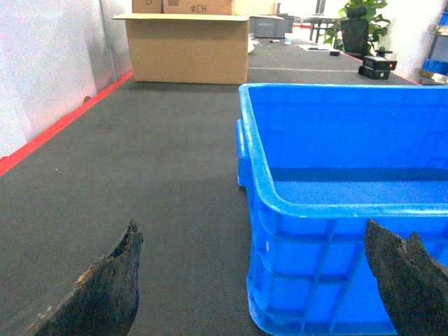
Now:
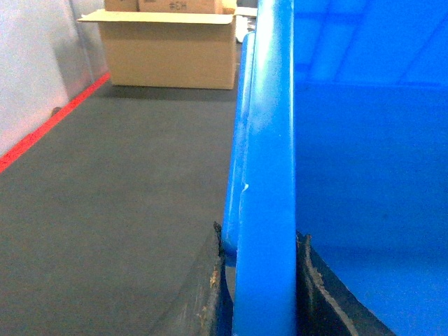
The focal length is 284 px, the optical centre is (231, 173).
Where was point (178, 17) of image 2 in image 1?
[199, 17]
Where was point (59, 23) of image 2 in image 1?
[92, 24]
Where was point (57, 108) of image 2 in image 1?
[87, 97]
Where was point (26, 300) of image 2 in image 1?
[97, 216]
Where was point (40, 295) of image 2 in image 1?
[109, 212]
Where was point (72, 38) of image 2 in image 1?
[101, 39]
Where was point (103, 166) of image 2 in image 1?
[141, 135]
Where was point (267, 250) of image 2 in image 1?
moved
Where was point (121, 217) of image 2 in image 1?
[166, 165]
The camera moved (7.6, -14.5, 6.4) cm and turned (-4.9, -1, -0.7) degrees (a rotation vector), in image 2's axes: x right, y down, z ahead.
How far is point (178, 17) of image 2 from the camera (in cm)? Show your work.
Match in image 1: (199, 17)
Lens distortion: small
With the camera's turn undone = (199, 17) rotated by (4.9, 1, 0.7) degrees = (205, -16)
Parallax in y = -16 − 17 = -33 px
Pixels from centre = -16 − 173 = -189 px
Depth = (focal length × move down − pixels from centre × move ahead) ÷ parallax = (284 × (-14.5) − (-189) × 6.4) ÷ (-33) = (-4118 − (-1209.6)) ÷ (-33) = -2908.4 ÷ (-33) = 88.1 cm
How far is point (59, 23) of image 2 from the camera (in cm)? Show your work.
Match in image 1: (92, 24)
Lens distortion: small
With the camera's turn undone = (92, 24) rotated by (4.9, 1, 0.7) degrees = (93, -9)
Parallax in x = 93 − 59 = 34 px
Pixels from centre = 93 − 231 = -138 px
Depth = (focal length × move right − pixels from centre × move ahead) ÷ parallax = (284 × 7.6 − (-138) × 6.4) ÷ 34 = (2158.4 − (-883.2)) ÷ 34 = 3041.6 ÷ 34 = 89.5 cm
